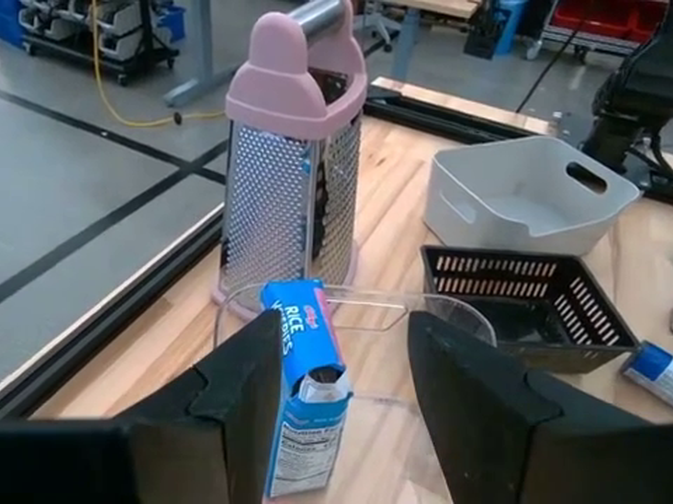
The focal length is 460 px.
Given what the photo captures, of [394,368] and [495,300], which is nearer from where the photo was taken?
[394,368]

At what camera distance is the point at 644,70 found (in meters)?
0.576

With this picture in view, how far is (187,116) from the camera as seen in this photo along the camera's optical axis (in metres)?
2.516

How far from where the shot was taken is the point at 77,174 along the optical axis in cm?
197.5

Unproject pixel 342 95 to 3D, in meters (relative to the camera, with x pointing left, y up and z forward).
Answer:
(-0.004, 0.110, 0.321)

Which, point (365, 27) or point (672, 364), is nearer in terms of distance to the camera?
point (672, 364)

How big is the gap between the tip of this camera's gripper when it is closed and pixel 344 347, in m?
0.287

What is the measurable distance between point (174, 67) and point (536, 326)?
315.1 centimetres

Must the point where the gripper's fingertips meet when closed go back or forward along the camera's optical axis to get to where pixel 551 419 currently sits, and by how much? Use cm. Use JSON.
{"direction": "back", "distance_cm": 5.0}

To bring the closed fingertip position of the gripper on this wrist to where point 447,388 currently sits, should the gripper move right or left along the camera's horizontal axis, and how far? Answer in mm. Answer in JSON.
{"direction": "right", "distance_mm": 17}

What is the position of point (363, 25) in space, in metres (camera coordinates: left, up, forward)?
(-0.217, 1.848, 3.725)

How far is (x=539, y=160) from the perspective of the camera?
58.5 cm

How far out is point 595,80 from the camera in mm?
3720

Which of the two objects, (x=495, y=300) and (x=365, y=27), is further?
(x=365, y=27)

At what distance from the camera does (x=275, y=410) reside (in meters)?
0.094

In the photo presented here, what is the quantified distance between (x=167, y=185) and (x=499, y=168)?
173.4 centimetres

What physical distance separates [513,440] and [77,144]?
8.284ft

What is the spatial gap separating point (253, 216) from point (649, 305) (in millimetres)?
419

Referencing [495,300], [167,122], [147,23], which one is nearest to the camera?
[495,300]

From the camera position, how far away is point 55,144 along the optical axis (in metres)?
2.127

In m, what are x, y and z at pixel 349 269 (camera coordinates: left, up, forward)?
(-0.013, -0.018, 0.460)

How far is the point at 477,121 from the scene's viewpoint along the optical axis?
2.461 feet

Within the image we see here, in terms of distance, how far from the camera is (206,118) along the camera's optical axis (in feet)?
8.314

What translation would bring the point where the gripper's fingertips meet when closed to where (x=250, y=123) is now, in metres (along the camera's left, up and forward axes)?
(0.061, 0.106, 0.191)

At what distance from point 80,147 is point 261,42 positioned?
2.257 meters

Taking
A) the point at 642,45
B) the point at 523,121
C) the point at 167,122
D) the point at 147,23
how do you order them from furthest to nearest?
1. the point at 147,23
2. the point at 167,122
3. the point at 523,121
4. the point at 642,45

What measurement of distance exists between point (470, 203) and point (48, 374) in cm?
39.4
